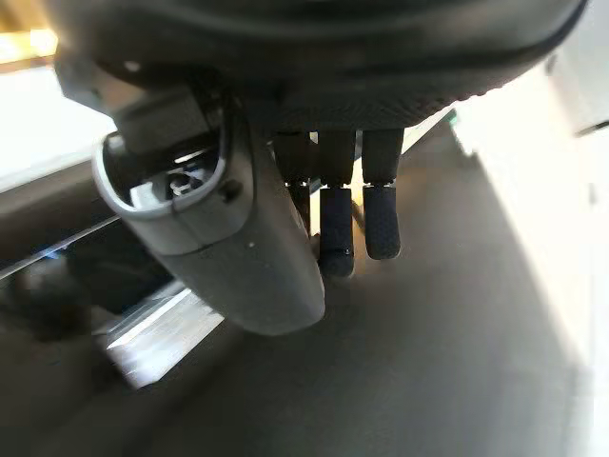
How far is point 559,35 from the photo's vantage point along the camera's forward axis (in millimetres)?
51

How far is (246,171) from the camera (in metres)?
0.061

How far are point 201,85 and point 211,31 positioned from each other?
10mm

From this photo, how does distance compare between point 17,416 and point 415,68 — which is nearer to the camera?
point 415,68

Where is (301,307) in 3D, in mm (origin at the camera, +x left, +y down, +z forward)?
(1, 23, 96)

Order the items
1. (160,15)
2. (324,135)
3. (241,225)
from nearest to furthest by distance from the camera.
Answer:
(160,15), (241,225), (324,135)

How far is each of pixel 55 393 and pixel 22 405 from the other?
23 mm

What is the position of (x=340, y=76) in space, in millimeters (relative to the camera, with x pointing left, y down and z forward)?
(-7, -32, 57)

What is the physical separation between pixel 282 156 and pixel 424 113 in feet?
0.232

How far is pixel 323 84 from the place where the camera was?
5.9 centimetres

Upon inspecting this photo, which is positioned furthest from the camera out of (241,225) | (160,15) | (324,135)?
(324,135)

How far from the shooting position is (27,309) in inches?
6.99

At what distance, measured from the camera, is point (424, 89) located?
60 mm

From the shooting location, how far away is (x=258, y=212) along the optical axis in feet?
0.211

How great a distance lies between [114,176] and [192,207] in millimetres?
18

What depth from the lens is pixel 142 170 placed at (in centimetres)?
5.8

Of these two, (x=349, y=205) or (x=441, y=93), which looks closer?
(x=441, y=93)

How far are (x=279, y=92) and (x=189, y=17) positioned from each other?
22 mm

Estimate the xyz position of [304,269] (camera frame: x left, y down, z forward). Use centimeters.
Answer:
(-0.1, 1.0, 9.0)

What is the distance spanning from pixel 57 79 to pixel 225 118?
2.8 cm

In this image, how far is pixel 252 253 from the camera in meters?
0.070

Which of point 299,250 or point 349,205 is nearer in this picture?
point 299,250

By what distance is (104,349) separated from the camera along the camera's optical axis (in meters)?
0.209
